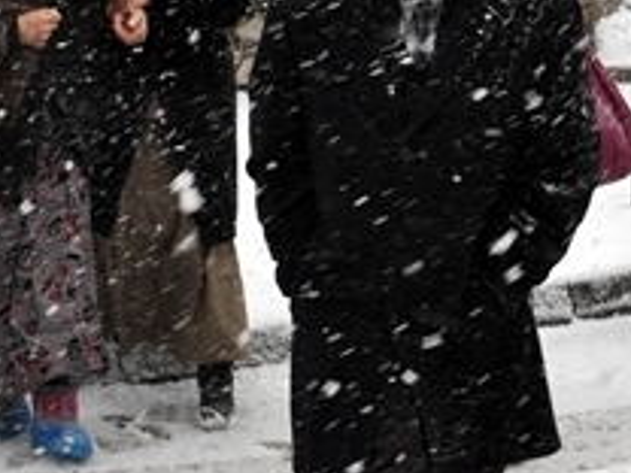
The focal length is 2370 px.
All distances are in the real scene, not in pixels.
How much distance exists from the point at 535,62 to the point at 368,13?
34 centimetres

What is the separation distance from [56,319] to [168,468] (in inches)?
21.2

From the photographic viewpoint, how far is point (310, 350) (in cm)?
469

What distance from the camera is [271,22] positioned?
466 centimetres

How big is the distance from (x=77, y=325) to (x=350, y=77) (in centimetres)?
241

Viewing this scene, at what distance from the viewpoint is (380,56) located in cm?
459

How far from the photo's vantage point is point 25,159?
22.0 ft

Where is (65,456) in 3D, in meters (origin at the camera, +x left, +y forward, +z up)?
(0.73, 6.85, -0.64)

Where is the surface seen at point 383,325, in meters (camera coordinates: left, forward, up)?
(-0.13, 4.62, -0.17)

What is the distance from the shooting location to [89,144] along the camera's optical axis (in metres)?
6.87

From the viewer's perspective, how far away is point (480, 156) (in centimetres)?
464

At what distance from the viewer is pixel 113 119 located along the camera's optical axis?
22.8ft

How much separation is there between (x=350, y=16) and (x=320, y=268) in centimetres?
49

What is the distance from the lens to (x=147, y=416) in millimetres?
7320

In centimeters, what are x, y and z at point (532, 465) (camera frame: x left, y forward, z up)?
(-62, 687, -66)

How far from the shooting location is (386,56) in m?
4.58
